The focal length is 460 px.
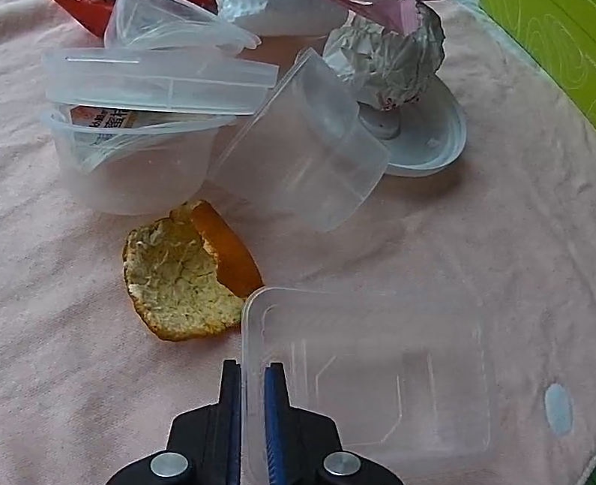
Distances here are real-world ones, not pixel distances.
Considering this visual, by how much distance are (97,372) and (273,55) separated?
18.2 centimetres

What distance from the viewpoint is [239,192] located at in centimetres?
16.8

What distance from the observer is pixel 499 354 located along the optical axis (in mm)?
187

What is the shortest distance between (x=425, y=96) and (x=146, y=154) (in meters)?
0.166

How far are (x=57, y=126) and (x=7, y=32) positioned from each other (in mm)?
135

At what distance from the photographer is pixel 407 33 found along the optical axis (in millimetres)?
172

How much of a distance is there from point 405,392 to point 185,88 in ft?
0.436

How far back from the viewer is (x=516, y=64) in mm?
342

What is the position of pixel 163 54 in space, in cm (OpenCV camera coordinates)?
(-4.8, -7.0, 15.6)

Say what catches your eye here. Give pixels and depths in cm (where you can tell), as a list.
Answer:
- white lid (432,144): 23.2 cm
- shallow clear tray (405,373)
- orange peel (184,287): 14.6 cm

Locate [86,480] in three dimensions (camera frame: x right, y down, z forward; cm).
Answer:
(-6.4, 7.4, 11.8)

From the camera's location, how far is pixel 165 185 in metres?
0.150

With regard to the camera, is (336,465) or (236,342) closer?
(336,465)

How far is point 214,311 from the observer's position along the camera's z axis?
0.149 metres

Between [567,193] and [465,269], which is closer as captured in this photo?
[465,269]

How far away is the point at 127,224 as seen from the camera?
0.551ft

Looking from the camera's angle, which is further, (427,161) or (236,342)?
(427,161)

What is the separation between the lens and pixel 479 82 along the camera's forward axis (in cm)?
30.0
